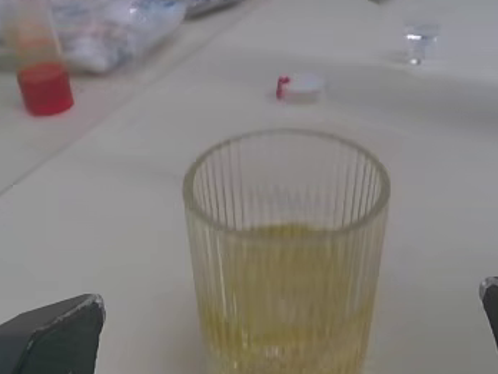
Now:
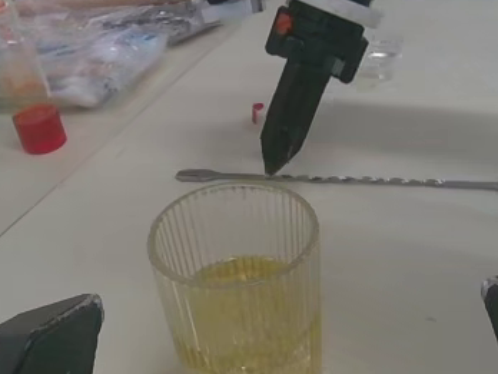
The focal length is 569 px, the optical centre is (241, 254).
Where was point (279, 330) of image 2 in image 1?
[332, 304]
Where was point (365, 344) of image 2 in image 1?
[412, 334]
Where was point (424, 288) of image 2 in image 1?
[475, 277]
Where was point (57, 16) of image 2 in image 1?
out of view
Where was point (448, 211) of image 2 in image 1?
[496, 198]
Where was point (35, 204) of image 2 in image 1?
[36, 166]
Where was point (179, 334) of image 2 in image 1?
[210, 303]
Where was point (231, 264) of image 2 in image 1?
[269, 230]
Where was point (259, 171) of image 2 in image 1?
hidden
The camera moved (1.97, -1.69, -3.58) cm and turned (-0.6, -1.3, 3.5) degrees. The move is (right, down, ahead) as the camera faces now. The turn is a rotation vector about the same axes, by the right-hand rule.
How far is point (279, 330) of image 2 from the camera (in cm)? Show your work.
In image 1: (332, 304)
Lens distortion: small
Corrected for the turn = (332, 304) rotated by (0.6, 1.3, -3.5) degrees = (348, 292)
Shift in x = 348 − 279 = 69 px
Pixels from centre = 348 − 241 = 107 px
Depth = (focal length × move right − pixels from centre × move ahead) ÷ shift = (569 × 1.97 − 107 × (-3.58)) ÷ 69 = (1120.93 − (-383.06)) ÷ 69 = 1503.99 ÷ 69 = 21.8 cm
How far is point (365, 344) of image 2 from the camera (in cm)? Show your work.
In image 1: (412, 334)
Lens distortion: small
Corrected for the turn = (412, 334) rotated by (0.6, 1.3, -3.5) degrees = (430, 317)
Shift in x = 430 − 365 = 65 px
Pixels from centre = 430 − 241 = 189 px
Depth = (focal length × move right − pixels from centre × move ahead) ÷ shift = (569 × 1.97 − 189 × (-3.58)) ÷ 65 = (1120.93 − (-676.62)) ÷ 65 = 1797.55 ÷ 65 = 27.7 cm
